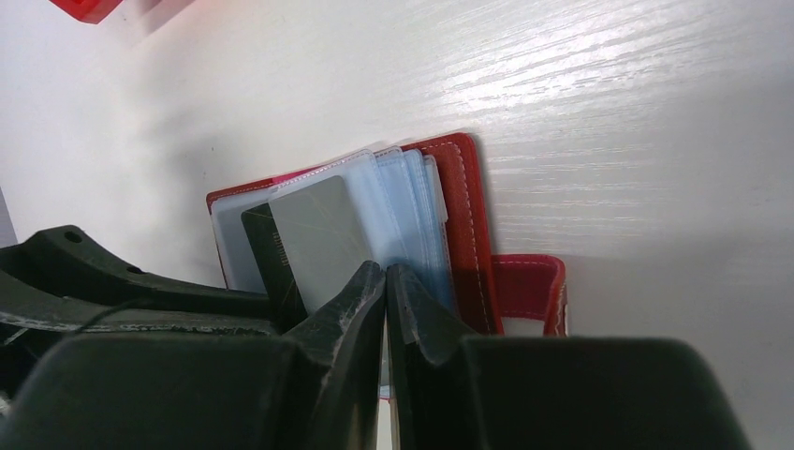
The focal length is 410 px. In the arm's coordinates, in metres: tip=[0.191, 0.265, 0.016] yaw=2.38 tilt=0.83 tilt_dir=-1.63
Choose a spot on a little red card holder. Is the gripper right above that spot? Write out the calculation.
Little red card holder: at (508, 285)
Going straight down, the gripper lands at: (400, 265)
Gap right in the image ~ 0.043 m
Gap up in the image ~ 0.005 m, ignoring height (the point only appears below the landing spot because of the viewpoint)
Image right, in the arm's axes = (cos(yaw), sin(yaw)) = (cos(2.38), sin(2.38)) = (-0.724, 0.690)
Image up, in the arm's axes = (-sin(yaw), cos(yaw)) = (-0.690, -0.724)
Move = gap right * image right + gap up * image up = 0.043 * (-0.724, 0.690) + 0.005 * (-0.690, -0.724) = (-0.035, 0.026) m
Target = tip + move = (0.191, 0.265) + (-0.035, 0.026) = (0.156, 0.291) m
Length of the move = sqrt((-0.035)**2 + 0.026**2) = 0.044 m
Lined up (within 0.02 m)? 0.044 >= 0.02, so no
